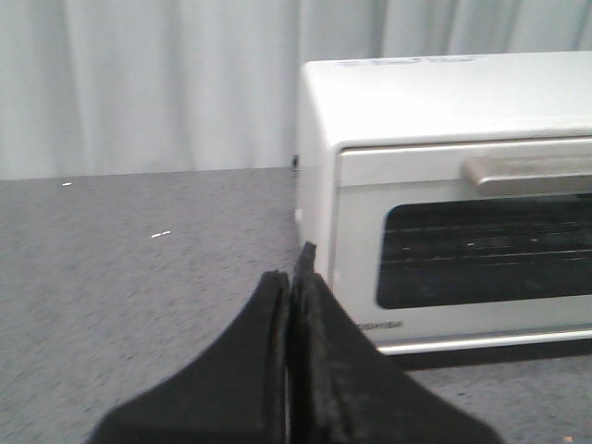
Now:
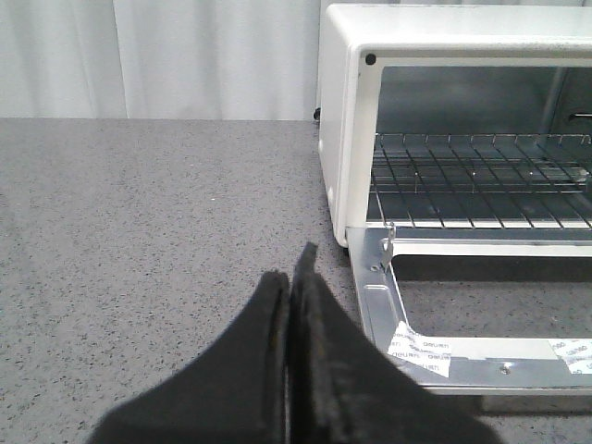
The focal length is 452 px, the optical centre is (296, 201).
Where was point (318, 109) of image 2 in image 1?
[297, 157]
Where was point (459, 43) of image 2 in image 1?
[454, 135]
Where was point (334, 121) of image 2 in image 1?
[312, 207]
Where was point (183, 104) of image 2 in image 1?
[151, 157]
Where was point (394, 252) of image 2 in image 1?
hidden
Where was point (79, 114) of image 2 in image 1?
[35, 170]
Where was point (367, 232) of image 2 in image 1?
hidden
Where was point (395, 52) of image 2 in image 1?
[379, 146]
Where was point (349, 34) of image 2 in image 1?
[324, 123]
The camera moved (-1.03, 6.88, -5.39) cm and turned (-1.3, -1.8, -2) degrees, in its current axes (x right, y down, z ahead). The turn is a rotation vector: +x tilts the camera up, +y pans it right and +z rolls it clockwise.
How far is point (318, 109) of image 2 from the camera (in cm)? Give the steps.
In image 1: (297, 157)
Lens distortion: small
Without the rotation = (297, 157) rotated by (1.3, 1.8, 2) degrees = (313, 147)
Disparity in y = 147 - 109 = 38 px
Pixels from centre = 147 - 201 = -54 px
Depth = (focal length · move down - pixels from centre · move ahead) / disparity = (452 · 6.88 - (-54) · (-5.39)) / 38 = (3109.76 - 291.06) / 38 = 2818.7 / 38 = 74.2 cm
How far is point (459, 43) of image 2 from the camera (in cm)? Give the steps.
In image 1: (454, 135)
Lens distortion: small
Without the rotation = (454, 135) rotated by (1.3, 1.8, 2) degrees = (473, 130)
Disparity in y = 130 - 43 = 87 px
Pixels from centre = 130 - 201 = -71 px
Depth = (focal length · move down - pixels from centre · move ahead) / disparity = (452 · 6.88 - (-71) · (-5.39)) / 87 = (3109.76 - 382.69) / 87 = 2727.07 / 87 = 31.3 cm
